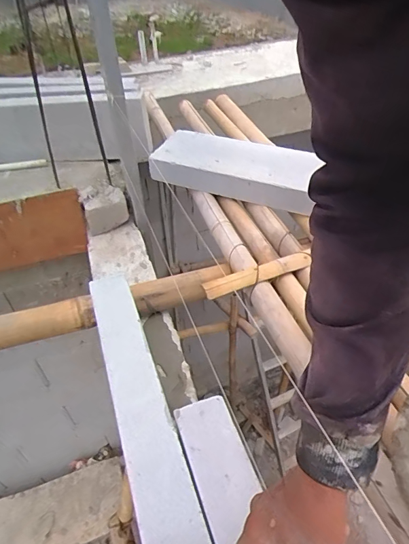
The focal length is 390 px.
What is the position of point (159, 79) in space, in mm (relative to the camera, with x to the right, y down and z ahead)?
(-237, -1011, 2032)

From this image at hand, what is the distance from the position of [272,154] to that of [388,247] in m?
0.87

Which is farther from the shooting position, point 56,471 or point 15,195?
point 56,471

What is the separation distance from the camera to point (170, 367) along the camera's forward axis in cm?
83.7

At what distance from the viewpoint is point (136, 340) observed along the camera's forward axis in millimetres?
645

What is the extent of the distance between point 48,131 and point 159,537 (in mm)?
1014

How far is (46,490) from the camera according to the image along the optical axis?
193.9 centimetres

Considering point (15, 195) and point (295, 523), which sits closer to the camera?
point (295, 523)

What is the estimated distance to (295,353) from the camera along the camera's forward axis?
0.74 metres

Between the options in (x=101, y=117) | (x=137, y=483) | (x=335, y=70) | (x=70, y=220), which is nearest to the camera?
(x=335, y=70)

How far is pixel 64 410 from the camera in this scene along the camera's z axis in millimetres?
1922

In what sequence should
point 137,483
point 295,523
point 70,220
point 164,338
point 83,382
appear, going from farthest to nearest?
point 83,382 → point 70,220 → point 164,338 → point 137,483 → point 295,523

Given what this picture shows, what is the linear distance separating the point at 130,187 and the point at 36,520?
5.462 feet

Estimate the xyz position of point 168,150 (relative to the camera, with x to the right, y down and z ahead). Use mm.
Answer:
(-106, -362, 1155)

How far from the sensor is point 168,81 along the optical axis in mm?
2009

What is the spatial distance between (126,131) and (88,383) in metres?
1.32

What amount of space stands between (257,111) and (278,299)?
149.8 centimetres

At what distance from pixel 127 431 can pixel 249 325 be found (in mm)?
2177

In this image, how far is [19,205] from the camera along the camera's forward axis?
1169 millimetres

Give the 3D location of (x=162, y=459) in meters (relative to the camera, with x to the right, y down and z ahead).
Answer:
(-0.054, 0.242, 0.499)

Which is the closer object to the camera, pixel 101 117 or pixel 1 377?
pixel 101 117

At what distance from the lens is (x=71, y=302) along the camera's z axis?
86.7 cm

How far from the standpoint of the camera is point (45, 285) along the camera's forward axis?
134.5 centimetres
